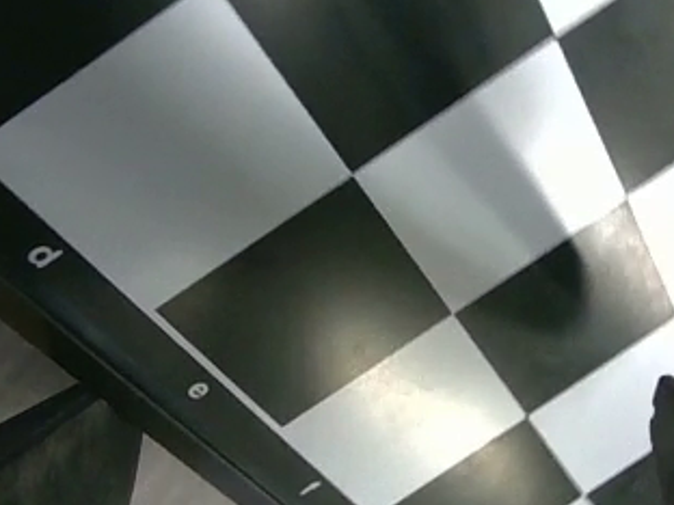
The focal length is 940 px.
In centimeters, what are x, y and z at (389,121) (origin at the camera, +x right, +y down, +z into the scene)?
(0.8, -1.8, 13.2)

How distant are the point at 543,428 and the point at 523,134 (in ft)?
0.22

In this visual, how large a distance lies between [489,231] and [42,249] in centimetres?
6.7

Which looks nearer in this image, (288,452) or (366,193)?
(366,193)

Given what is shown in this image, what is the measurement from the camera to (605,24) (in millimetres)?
133

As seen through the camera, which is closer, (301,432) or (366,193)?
(366,193)

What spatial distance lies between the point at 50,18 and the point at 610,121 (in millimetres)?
82

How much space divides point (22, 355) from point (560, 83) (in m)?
0.09

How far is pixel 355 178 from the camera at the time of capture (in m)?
0.14

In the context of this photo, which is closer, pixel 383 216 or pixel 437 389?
pixel 383 216

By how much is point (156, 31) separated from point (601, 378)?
10.7 cm

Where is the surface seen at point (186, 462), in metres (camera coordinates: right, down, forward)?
(-0.026, 0.036, 0.163)

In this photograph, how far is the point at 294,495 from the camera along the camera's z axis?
173 mm

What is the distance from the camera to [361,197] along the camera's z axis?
0.14 meters

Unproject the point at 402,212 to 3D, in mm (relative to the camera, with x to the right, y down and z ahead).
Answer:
(10, -6, 141)

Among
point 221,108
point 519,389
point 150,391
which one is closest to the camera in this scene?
point 221,108

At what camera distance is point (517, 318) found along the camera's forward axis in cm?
16.1

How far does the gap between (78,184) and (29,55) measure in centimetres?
1.9

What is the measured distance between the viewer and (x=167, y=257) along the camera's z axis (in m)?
0.14

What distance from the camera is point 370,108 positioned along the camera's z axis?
0.13 metres

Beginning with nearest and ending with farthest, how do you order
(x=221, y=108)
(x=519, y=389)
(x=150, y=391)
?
(x=221, y=108)
(x=150, y=391)
(x=519, y=389)

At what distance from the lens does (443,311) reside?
0.510ft

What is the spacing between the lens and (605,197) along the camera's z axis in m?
0.15
